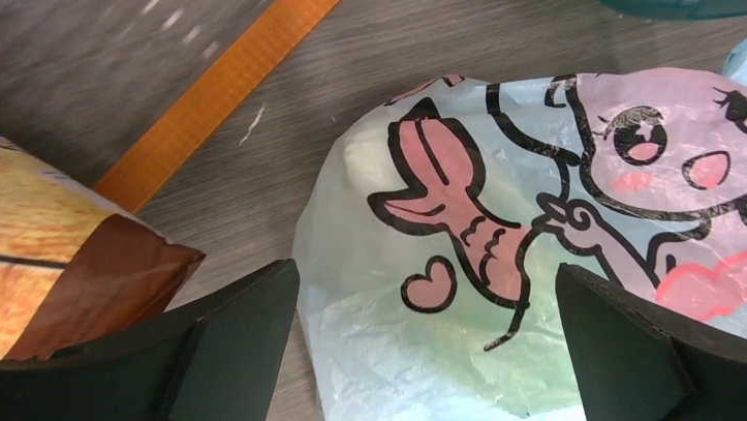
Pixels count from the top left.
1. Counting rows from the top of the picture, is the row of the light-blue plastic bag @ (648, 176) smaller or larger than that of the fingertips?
Smaller.
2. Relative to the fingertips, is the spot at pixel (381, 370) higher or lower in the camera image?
Lower.
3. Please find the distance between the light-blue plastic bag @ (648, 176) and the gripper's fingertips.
9.8cm.
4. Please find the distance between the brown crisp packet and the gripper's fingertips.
11.3cm.
